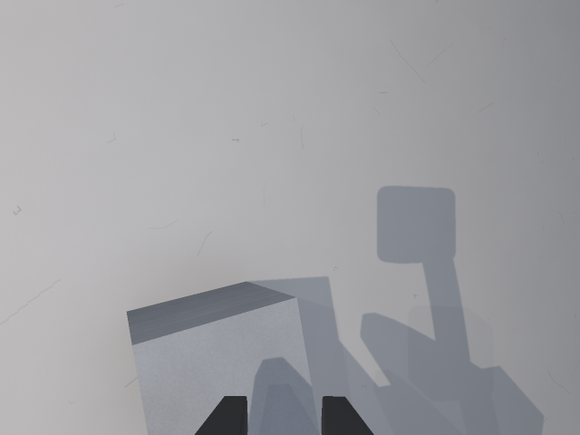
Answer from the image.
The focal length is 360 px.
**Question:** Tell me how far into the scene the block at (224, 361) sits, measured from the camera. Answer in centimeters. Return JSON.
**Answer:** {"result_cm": 12.3}

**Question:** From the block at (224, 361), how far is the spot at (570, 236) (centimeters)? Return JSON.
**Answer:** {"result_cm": 34.8}

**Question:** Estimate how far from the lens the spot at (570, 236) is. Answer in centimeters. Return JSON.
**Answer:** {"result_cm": 32.8}

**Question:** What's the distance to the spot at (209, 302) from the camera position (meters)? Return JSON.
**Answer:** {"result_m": 0.154}

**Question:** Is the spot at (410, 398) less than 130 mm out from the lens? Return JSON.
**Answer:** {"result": false}

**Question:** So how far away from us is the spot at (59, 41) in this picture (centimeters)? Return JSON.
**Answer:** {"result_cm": 15.8}

